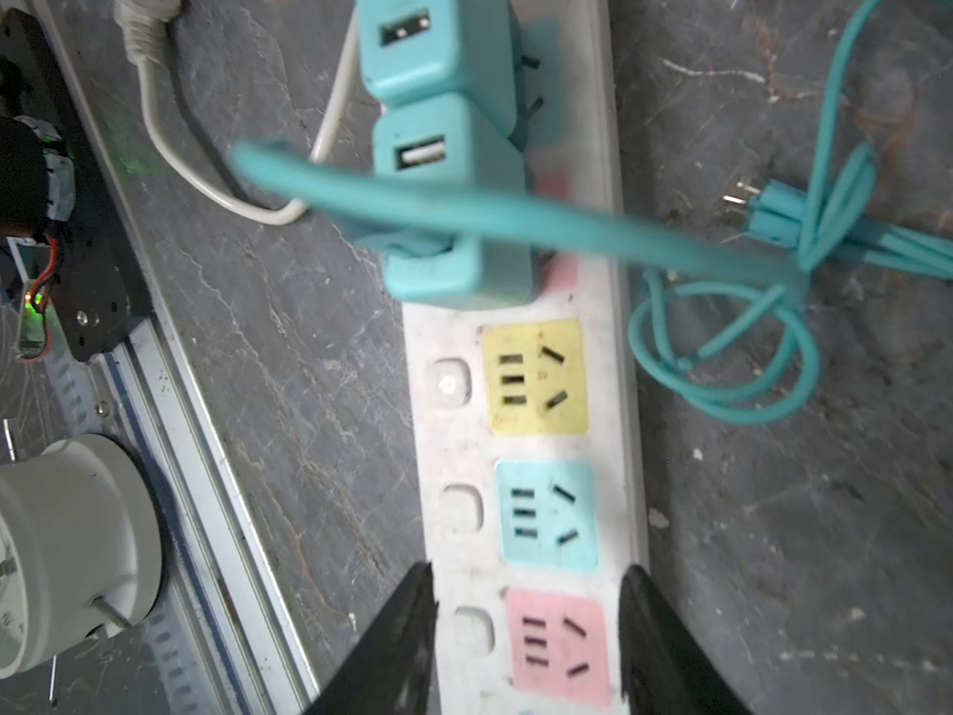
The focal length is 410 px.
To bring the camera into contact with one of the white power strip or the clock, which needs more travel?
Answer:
the clock
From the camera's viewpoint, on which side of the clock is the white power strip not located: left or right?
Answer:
left
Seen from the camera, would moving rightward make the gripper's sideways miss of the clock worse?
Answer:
yes
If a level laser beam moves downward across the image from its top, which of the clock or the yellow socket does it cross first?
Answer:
the yellow socket
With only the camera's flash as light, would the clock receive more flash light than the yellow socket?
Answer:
no
